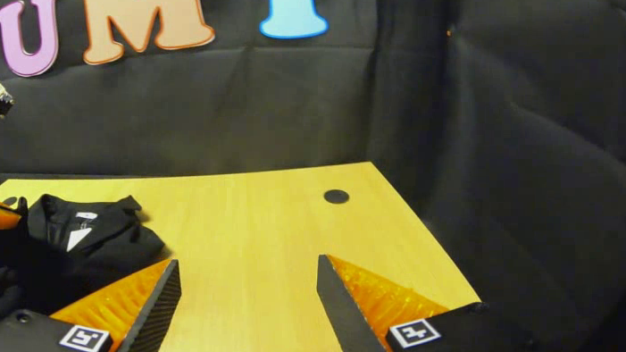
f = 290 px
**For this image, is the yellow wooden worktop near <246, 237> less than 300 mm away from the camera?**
No.

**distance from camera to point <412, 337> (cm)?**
It's roughly 7.3 cm from the lens.

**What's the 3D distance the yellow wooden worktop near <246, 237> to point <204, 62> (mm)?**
Around 467 mm, point to point.

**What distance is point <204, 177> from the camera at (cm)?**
Roughly 67.1 cm from the viewpoint.

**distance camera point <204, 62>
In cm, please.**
The depth is 61.7 cm.

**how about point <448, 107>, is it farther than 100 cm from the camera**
No.

